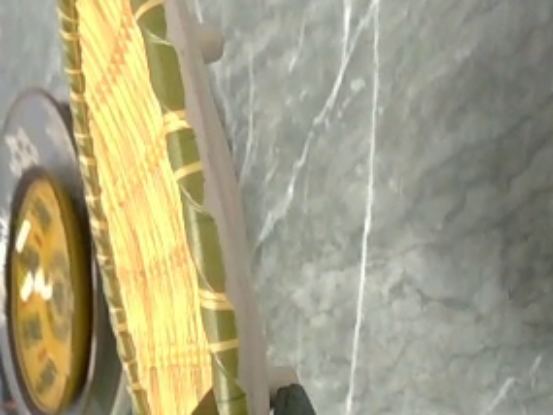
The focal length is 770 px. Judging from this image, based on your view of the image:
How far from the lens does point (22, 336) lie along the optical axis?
0.496 meters

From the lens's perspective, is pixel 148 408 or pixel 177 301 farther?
pixel 148 408

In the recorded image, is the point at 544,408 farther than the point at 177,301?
Yes

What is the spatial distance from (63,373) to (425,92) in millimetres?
282

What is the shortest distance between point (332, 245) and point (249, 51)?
116mm

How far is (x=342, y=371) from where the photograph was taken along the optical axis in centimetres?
32.8

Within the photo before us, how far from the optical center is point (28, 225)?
1.597 ft

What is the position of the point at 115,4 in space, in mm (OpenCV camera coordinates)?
(-39, -48, 192)

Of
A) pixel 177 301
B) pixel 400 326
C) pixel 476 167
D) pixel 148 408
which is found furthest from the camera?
pixel 400 326

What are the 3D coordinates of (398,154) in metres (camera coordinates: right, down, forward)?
(0.047, -0.020, 0.296)

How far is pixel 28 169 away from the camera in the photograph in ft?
1.521

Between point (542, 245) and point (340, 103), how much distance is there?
0.388 feet

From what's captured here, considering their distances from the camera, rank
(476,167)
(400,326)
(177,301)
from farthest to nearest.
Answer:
(400,326) > (476,167) > (177,301)

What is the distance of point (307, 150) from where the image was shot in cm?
34.7

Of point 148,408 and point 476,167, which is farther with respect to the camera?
point 476,167

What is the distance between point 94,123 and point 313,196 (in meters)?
0.131

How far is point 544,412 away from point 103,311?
22.7cm

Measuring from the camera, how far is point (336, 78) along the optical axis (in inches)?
12.94

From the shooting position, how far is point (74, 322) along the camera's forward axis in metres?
0.389

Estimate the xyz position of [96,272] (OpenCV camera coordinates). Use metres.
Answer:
(-0.092, 0.033, 0.388)

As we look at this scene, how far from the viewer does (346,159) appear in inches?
12.71

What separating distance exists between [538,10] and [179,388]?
156 millimetres

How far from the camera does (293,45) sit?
0.355 metres
